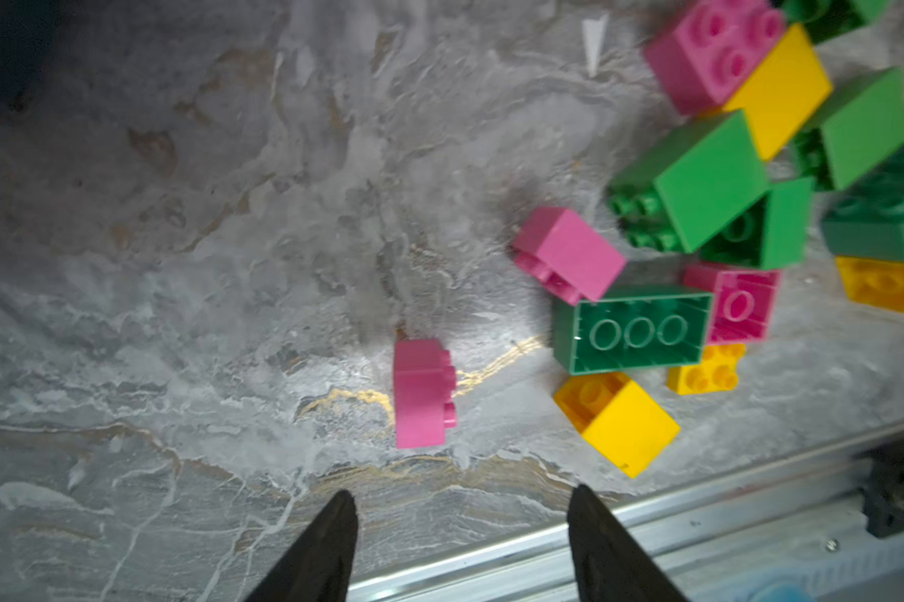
Looking at this photo, which side of the pink lego at pixel (567, 256) holds the pink brick at pixel (425, 376), left or right?
a) right
b) left
=> b) left
Seen from the camera, to align the gripper with the green lego at pixel (699, 175), should I move the green lego at pixel (699, 175) left or right?
a) right
b) left
=> b) left
If this image were mirrored top-to-bottom, would the pink lego at pixel (567, 256) then be to the right or left of the pink brick at pixel (425, 376)?
a) left
b) right
=> b) right
Which of the green lego at pixel (699, 175) or the pink brick at pixel (425, 376) would a wiper moving upward from the image's bottom border reach sooner?
a) the green lego
b) the pink brick
=> b) the pink brick
